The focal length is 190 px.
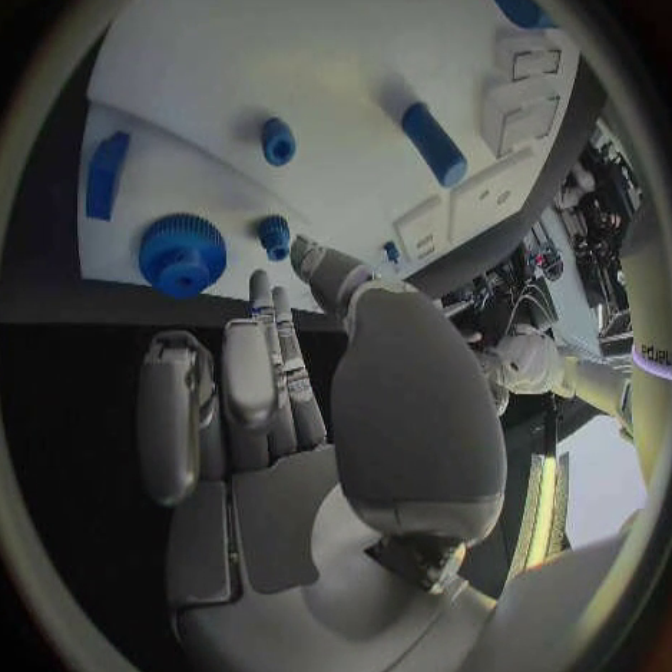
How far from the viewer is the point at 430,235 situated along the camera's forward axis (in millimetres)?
207

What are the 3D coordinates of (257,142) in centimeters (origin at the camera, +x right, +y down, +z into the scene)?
(-3.5, -7.0, 6.6)

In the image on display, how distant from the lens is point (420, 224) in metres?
0.18

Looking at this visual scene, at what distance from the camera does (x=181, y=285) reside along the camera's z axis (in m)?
0.10

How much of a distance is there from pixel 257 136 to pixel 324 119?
3.1 cm

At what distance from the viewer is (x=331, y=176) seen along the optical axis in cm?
10.1

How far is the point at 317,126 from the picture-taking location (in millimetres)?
70

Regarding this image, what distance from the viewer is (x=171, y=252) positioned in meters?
0.09

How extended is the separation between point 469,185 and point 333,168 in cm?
14.9

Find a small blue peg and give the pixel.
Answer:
(274, 234)

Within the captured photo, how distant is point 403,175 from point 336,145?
6.3 cm

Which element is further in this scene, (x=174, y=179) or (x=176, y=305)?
(x=176, y=305)

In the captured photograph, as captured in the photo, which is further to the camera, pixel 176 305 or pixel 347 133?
pixel 176 305

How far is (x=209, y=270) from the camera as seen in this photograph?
0.12 m

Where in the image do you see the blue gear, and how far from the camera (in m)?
(181,254), 0.091 m

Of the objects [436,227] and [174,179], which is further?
[436,227]

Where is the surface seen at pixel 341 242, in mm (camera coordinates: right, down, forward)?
(6, -71, 177)

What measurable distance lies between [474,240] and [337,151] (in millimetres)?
320

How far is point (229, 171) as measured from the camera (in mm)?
78
